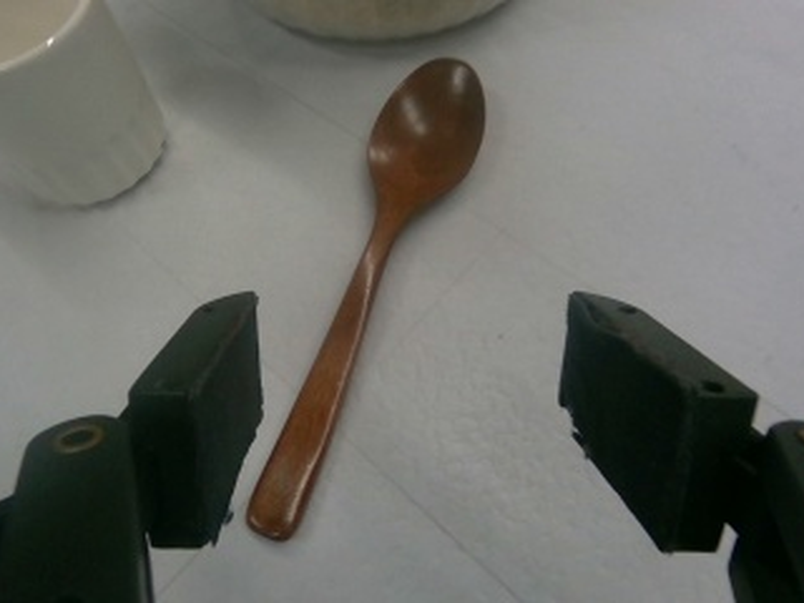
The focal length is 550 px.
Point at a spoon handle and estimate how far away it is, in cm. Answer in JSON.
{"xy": [280, 493], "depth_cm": 15.8}
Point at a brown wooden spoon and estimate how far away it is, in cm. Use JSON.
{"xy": [425, 141], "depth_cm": 20.3}
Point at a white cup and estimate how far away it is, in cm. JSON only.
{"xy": [26, 66], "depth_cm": 16.0}
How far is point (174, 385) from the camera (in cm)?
6.9
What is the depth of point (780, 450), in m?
0.06
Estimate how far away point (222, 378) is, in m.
0.08
